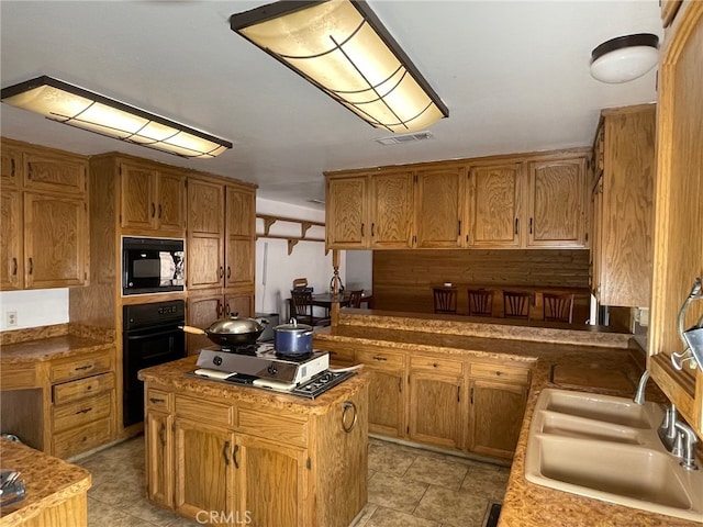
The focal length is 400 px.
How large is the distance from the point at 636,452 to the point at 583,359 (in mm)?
1392

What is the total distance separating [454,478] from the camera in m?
2.81

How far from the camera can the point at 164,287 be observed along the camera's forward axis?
3486 millimetres

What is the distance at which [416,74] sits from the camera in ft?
5.28

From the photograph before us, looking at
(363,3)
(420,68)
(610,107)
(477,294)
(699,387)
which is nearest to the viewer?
(699,387)

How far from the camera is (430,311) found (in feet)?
24.0

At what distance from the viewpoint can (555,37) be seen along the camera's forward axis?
1.45m

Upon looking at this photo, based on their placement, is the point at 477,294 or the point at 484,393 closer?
the point at 484,393

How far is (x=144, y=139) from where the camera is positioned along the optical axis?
2.36 meters

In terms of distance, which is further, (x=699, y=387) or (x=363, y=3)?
(x=363, y=3)

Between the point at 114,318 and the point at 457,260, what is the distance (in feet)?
17.9

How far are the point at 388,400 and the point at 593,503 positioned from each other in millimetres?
2248

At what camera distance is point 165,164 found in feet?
11.5

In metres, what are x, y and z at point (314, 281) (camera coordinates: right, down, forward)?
(-0.70, 0.34, 7.68)

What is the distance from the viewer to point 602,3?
125cm

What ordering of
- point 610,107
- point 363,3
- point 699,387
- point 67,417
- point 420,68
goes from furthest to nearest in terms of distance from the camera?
point 67,417 > point 610,107 > point 420,68 > point 363,3 > point 699,387

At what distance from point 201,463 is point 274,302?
4.42 meters

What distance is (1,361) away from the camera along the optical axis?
2658 millimetres

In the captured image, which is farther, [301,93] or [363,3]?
[301,93]

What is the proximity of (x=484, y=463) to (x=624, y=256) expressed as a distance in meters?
1.82

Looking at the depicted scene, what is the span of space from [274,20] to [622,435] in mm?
1907

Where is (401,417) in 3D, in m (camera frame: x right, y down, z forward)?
(0.40, 1.24, 3.24)

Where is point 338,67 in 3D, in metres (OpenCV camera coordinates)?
(-0.04, -0.68, 1.41)
